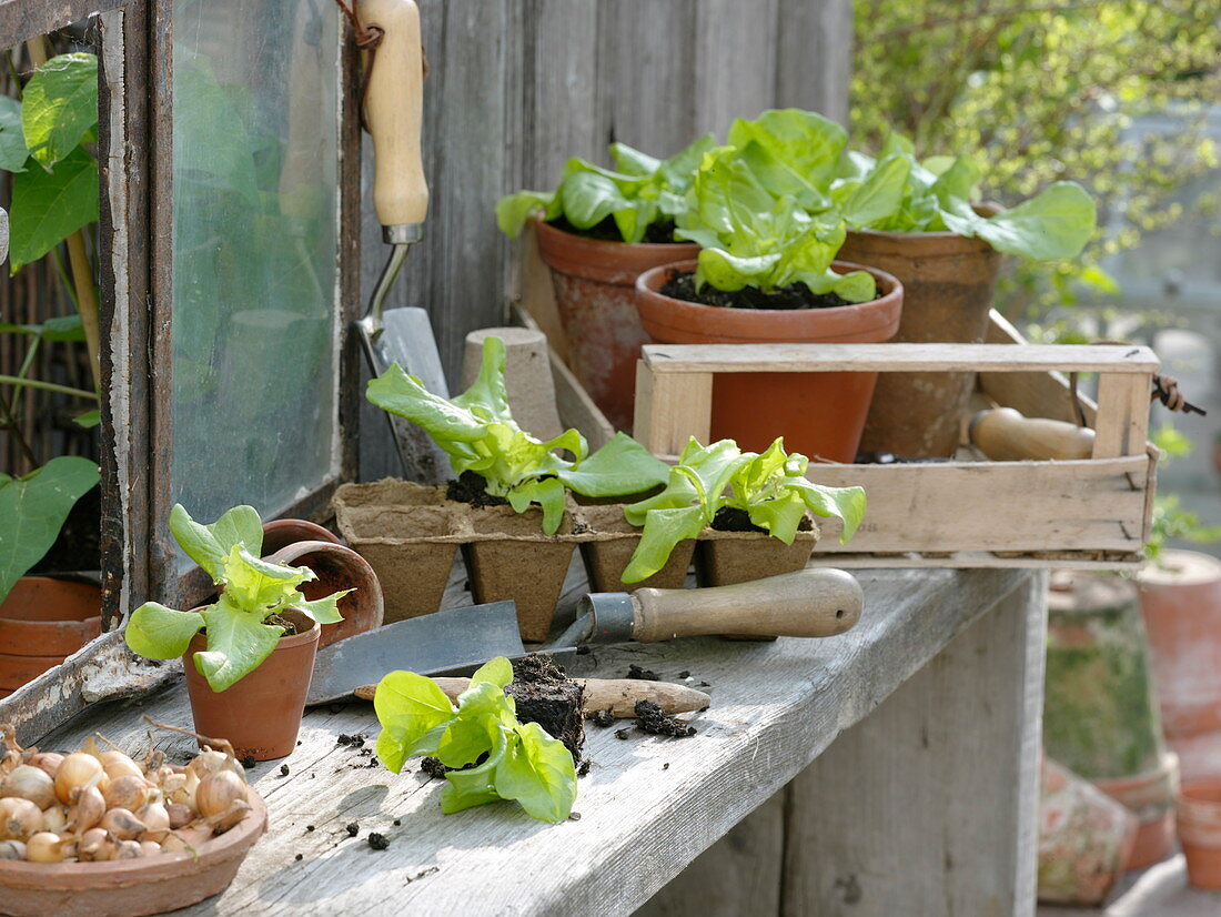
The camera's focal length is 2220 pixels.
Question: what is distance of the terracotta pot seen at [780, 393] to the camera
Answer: 1.37 meters

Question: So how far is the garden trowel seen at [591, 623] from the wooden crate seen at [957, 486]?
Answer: 0.28 meters

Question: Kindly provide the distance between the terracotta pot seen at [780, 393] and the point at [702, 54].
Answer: 0.64 meters

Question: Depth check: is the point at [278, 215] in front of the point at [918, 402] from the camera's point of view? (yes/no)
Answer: Yes

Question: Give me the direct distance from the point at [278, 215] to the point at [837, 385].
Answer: 0.36 meters

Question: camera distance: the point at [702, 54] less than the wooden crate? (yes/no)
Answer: No

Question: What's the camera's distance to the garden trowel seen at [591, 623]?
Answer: 1.21 meters

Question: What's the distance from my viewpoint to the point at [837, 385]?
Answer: 1.38 meters

